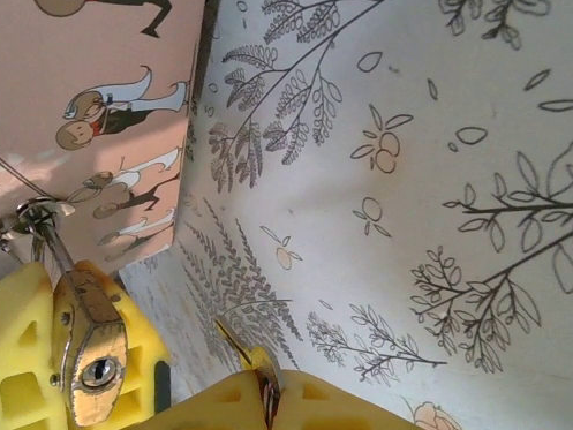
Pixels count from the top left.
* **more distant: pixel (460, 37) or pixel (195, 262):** pixel (195, 262)
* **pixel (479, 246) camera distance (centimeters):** 8
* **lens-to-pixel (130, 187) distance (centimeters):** 17
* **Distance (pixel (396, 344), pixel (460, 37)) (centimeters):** 7
